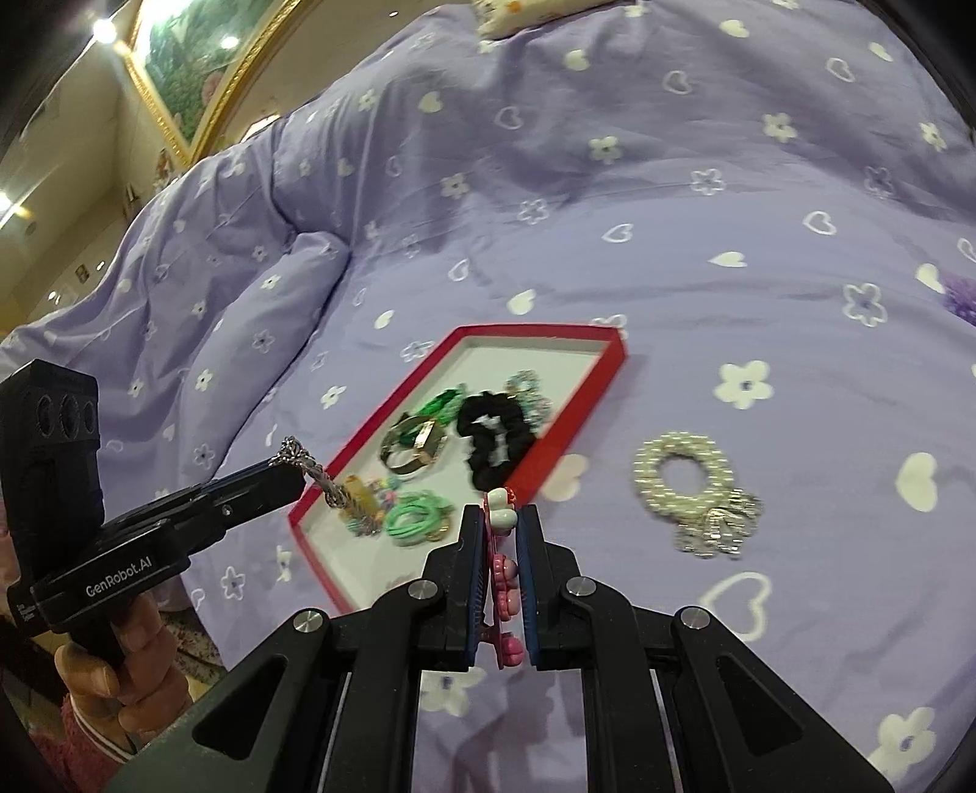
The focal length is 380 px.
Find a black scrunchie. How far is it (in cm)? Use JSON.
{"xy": [499, 405], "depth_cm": 28.6}
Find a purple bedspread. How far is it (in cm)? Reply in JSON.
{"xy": [743, 185], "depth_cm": 30.7}
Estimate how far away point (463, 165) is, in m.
0.475
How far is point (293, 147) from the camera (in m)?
0.599
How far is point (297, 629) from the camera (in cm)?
6.2
